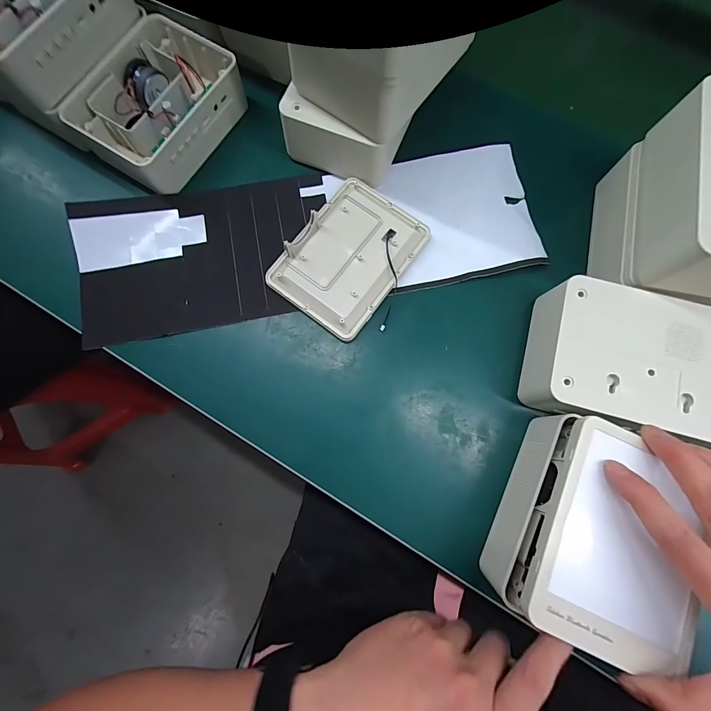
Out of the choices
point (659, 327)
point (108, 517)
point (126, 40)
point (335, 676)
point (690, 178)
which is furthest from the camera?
point (108, 517)

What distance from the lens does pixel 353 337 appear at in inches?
12.61

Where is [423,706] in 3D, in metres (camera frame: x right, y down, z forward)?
(0.035, 0.181, 0.187)

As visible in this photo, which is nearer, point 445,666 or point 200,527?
point 445,666

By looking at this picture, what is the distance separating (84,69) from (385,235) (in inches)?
12.16

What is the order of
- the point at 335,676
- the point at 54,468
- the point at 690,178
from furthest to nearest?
the point at 54,468 > the point at 690,178 > the point at 335,676

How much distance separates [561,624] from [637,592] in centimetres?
5.4

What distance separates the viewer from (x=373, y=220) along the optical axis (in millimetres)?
326

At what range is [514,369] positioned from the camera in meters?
0.317

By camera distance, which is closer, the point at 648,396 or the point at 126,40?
the point at 648,396

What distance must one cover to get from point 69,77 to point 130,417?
3.020 feet

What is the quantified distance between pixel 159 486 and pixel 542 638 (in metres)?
1.189

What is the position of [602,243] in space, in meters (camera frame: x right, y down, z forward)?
(0.224, -0.102, 0.324)

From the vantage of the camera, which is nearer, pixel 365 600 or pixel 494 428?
pixel 494 428

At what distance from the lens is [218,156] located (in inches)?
13.73

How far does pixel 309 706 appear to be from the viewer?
0.609 ft

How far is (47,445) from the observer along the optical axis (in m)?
0.886

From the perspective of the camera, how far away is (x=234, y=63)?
32.1 centimetres

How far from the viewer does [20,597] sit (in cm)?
87.8

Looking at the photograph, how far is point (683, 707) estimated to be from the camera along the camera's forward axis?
195 millimetres

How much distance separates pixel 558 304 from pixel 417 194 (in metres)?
0.167

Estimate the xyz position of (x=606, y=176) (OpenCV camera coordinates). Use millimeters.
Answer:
(240, -172, 340)

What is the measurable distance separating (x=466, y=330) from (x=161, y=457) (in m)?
1.120
